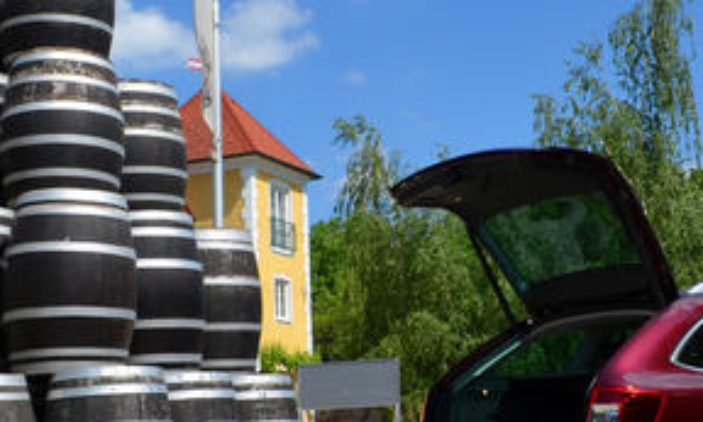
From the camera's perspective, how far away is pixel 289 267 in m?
39.6

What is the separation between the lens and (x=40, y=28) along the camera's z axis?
892 cm

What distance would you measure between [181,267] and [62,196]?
973 mm

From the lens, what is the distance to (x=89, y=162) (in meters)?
8.30

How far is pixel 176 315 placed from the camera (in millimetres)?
8221

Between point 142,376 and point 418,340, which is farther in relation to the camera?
point 418,340

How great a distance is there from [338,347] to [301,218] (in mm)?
12999

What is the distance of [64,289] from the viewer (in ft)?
24.7

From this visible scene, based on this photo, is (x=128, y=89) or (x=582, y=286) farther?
(x=128, y=89)

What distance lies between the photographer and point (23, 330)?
755 cm

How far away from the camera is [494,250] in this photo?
7.09 m

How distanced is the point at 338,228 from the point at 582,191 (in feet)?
73.4

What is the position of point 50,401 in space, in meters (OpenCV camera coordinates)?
(-1.79, 1.13, 7.36)

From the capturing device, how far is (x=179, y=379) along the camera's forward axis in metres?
7.90

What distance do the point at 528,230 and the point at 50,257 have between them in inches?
116

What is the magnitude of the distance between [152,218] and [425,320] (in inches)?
687

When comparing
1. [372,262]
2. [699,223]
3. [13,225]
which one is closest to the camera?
[13,225]

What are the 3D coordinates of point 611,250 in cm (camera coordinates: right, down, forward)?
(137, 21, 635)

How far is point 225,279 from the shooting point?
8.80 m

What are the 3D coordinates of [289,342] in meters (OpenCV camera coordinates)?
(-1.94, 4.16, 38.48)

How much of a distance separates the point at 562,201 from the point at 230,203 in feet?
108

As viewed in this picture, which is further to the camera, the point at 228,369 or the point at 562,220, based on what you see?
the point at 228,369

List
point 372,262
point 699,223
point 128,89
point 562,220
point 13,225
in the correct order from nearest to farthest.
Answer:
point 562,220, point 13,225, point 128,89, point 699,223, point 372,262
